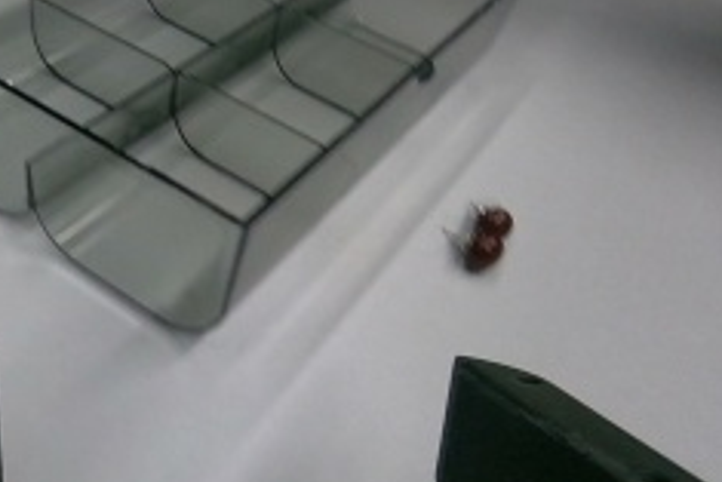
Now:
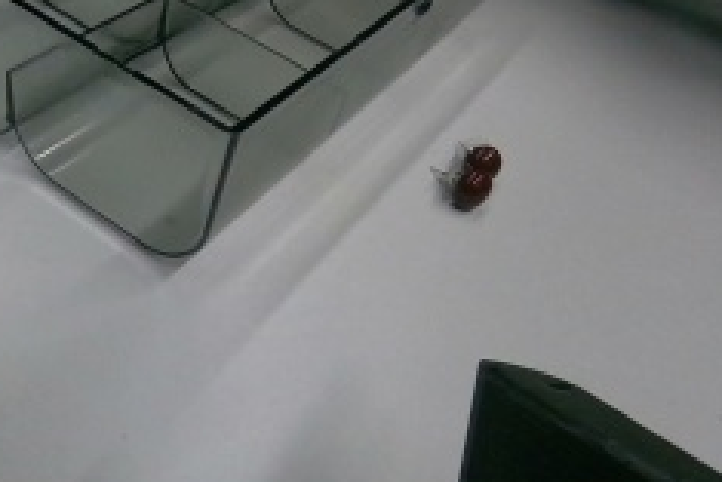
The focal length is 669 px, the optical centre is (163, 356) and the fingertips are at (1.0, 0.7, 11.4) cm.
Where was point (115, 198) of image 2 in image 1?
[133, 278]
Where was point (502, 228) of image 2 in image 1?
[515, 290]
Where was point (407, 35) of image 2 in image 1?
[411, 102]
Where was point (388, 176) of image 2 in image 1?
[398, 238]
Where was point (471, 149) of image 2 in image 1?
[483, 210]
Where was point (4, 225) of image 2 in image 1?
[27, 307]
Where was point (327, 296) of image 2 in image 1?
[341, 367]
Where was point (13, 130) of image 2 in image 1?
[33, 212]
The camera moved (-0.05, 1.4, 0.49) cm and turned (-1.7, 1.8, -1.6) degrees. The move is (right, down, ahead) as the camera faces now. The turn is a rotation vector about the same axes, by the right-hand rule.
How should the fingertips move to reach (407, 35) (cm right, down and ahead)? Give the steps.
Match in image 1: (411, 102)
Lens distortion: small
With the camera's turn undone = (411, 102) rotated by (1.7, -1.8, 1.6) degrees = (397, 89)
Shift in y = 89 - 35 = 54 px
Pixels from centre = 89 - 356 = -267 px
Depth = (focal length × move down - pixels from centre × move ahead) / shift = (669 × 1.4 - (-267) × 0.49) / 54 = (936.6 - (-130.83)) / 54 = 1067.43 / 54 = 19.8 cm
Right of the camera = (x - centre x) × depth / focal length = (407 - 163) × 19.8 / 669 = 7.2 cm
Down from the camera = (y - centre y) × depth / focal length = (35 - 356) × 19.8 / 669 = -9.5 cm
From the fingertips = (right, down, depth) - fingertips = (7.2, -9.5, 19.8) - (1.0, 0.7, 11.4) = (6.2, -10.2, 8.4) cm
Between the fingers? no
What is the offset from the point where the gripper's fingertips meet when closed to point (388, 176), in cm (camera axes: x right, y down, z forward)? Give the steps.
Match in image 1: (398, 238)
Lens distortion: small
With the camera's turn undone = (398, 238) rotated by (1.7, -1.8, 1.6) degrees = (379, 225)
Shift in y = 225 - 176 = 49 px
Pixels from centre = 225 - 356 = -131 px
Depth = (focal length × move down - pixels from centre × move ahead) / shift = (669 × 1.4 - (-131) × 0.49) / 49 = (936.6 - (-64.19)) / 49 = 1000.79 / 49 = 20.4 cm
Right of the camera = (x - centre x) × depth / focal length = (388 - 163) × 20.4 / 669 = 6.9 cm
Down from the camera = (y - centre y) × depth / focal length = (176 - 356) × 20.4 / 669 = -5.5 cm
From the fingertips = (right, down, depth) - fingertips = (6.9, -5.5, 20.4) - (1.0, 0.7, 11.4) = (5.9, -6.2, 9.0) cm
Between the fingers? no
